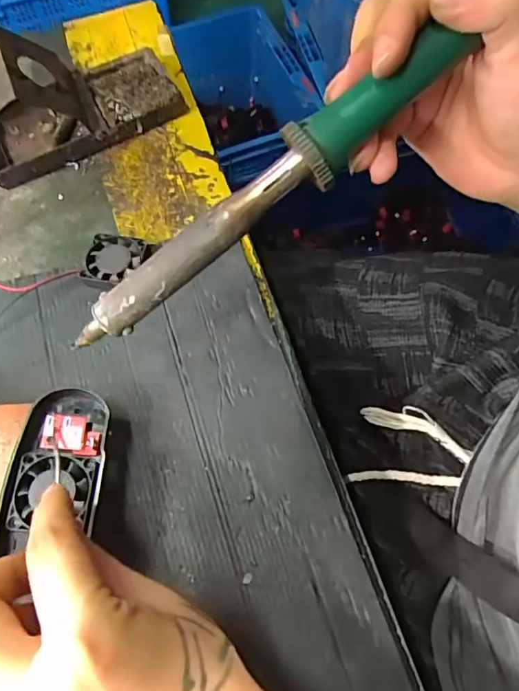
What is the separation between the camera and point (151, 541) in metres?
0.284

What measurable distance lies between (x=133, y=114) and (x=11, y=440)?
10.51 inches

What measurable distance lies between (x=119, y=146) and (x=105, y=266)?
0.402ft

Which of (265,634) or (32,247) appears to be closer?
(265,634)

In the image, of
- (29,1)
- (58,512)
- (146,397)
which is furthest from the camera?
(29,1)

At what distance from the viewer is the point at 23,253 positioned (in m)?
0.370

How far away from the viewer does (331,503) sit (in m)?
0.288

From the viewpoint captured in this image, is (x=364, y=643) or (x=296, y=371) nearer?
(x=364, y=643)

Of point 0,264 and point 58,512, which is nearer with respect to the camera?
point 58,512

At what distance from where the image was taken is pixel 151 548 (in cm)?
28.2

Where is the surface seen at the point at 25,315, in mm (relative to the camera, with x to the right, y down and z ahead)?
(-161, -20, 341)

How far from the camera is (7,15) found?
1.294 metres

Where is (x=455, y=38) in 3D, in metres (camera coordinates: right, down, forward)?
(0.078, -0.122, 0.206)

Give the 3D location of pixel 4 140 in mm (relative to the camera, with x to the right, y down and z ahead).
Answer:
(-210, -169, 408)

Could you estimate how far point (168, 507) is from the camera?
0.955 ft

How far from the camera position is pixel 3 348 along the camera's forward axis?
33.2 cm

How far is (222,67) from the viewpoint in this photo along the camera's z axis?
1.147 metres

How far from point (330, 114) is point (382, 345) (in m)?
0.216

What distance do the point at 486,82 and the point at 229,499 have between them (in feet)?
0.790

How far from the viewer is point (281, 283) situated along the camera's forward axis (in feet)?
1.343

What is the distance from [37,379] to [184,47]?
102.8 centimetres

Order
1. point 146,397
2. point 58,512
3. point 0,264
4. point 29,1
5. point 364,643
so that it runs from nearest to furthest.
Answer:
1. point 58,512
2. point 364,643
3. point 146,397
4. point 0,264
5. point 29,1

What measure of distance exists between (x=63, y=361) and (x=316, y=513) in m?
0.186
